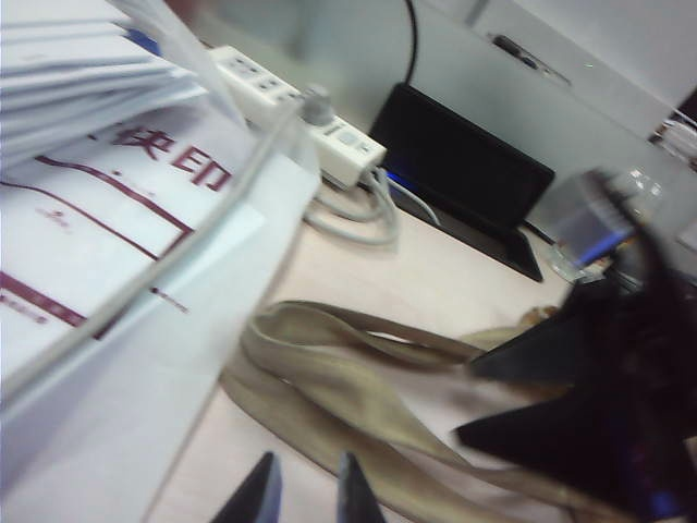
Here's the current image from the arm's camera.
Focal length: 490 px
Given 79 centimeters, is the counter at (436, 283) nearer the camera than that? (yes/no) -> yes
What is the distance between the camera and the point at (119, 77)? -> approximately 28.6 centimeters
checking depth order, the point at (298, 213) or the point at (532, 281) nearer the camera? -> the point at (298, 213)
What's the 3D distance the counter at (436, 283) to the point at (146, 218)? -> approximately 25.5 centimeters
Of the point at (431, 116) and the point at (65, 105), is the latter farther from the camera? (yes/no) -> no
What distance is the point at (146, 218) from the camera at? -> approximately 27.6 centimeters
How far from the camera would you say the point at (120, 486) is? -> approximately 19.3 centimeters
